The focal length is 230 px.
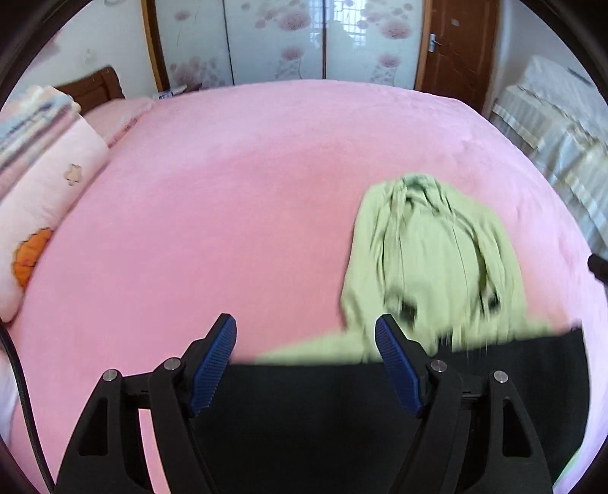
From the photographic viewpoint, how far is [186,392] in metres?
0.06

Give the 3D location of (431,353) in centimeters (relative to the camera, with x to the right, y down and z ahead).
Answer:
(13.2, 9.9, 20.0)

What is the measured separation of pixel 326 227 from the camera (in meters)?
0.31

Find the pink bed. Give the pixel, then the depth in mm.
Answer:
(236, 182), 384 mm

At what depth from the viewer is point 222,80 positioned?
1.39 metres

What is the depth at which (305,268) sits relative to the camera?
0.908ft

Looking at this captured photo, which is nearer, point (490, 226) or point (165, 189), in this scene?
point (490, 226)

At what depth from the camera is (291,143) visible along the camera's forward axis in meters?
0.46

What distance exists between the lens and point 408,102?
0.70m

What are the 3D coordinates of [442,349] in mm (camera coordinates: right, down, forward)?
(149, 98, 203)

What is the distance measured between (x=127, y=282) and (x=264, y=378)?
247mm

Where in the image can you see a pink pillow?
(42, 213)

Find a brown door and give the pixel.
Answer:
[456,46]

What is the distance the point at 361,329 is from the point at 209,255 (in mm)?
209

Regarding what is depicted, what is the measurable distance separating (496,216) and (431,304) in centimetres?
20.1

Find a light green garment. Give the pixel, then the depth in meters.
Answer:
[429,247], 0.259 meters

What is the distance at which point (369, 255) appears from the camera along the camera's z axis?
0.25 metres

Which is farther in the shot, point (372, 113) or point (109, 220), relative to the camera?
point (372, 113)

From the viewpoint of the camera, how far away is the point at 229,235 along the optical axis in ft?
1.02

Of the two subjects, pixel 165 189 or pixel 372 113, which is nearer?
pixel 165 189

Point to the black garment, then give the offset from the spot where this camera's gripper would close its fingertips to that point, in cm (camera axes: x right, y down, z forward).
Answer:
[342,418], offset (3.5, 10.5, 3.6)

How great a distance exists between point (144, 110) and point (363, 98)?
3.458ft
